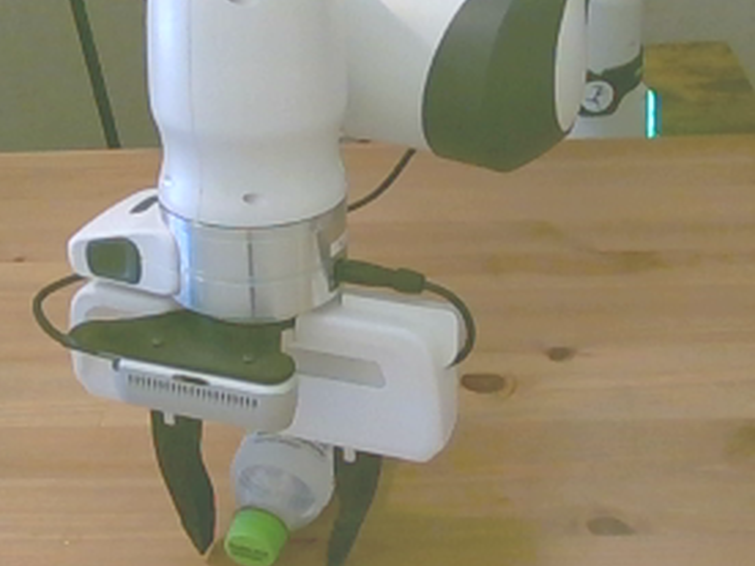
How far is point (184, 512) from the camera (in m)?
0.58
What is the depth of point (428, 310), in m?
0.49
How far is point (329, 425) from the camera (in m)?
0.52
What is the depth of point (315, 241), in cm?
47.8
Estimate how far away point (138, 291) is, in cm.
50.9
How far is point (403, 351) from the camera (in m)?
0.49
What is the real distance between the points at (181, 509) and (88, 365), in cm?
9.8
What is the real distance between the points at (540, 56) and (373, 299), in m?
0.14
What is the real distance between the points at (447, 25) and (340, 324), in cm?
14.5
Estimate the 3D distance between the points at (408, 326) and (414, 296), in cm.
1.5
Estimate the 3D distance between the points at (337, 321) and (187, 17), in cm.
15.4
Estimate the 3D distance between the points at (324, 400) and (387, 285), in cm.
6.8
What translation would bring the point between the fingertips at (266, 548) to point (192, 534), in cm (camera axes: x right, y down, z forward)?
-4.1, -0.7, 0.1
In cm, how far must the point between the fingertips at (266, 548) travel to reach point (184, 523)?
4.7
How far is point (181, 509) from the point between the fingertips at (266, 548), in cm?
5.1
